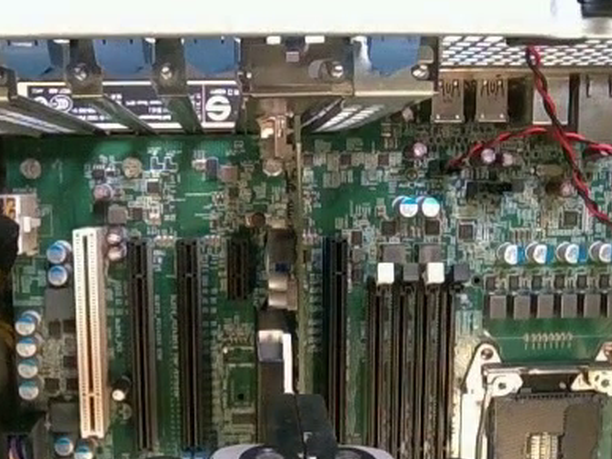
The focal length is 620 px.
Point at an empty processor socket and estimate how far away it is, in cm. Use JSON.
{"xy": [546, 448], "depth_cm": 27.5}
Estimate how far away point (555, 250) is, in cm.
26.7
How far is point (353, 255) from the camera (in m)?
0.264
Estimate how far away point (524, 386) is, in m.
0.271
